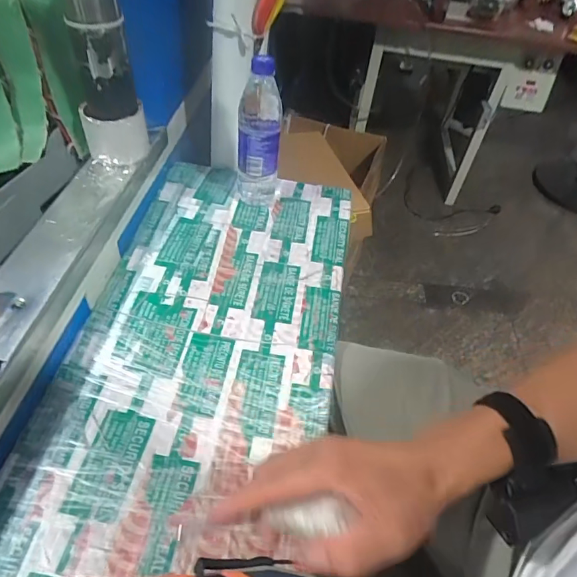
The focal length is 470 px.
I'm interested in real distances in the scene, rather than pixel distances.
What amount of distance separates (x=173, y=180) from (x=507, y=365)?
3.849 ft

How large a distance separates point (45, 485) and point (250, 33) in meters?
0.641

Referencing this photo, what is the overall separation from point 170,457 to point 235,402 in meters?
0.090

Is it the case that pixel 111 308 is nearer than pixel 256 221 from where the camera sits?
Yes

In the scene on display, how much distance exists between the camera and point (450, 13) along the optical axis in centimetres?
153.7

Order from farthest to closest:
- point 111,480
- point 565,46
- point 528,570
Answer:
point 565,46 > point 111,480 > point 528,570

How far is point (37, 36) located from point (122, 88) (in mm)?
125

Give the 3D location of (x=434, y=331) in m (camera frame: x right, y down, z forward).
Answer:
(0.476, 0.140, 1.537)

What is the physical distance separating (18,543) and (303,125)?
1133mm

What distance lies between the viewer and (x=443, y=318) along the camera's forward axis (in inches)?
62.06

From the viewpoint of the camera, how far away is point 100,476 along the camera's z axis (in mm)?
469

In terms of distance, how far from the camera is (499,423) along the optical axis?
0.355 m

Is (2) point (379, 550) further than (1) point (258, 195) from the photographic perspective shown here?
No

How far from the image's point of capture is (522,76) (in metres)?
1.590

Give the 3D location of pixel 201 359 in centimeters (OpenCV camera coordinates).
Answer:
(-10.5, 8.6, 56.9)

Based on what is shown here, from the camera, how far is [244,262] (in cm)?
68.7

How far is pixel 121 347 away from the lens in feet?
1.875

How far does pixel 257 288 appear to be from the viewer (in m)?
0.656

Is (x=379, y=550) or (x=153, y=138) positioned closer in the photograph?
(x=379, y=550)

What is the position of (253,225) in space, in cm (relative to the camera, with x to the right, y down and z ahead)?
(-5.5, -9.9, 74.4)

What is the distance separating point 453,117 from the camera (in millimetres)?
2200

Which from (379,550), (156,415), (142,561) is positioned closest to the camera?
(379,550)

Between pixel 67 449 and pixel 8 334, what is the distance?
0.432 feet
